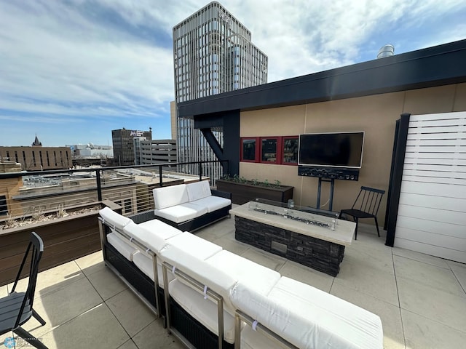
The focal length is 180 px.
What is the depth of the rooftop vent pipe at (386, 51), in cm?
377.0
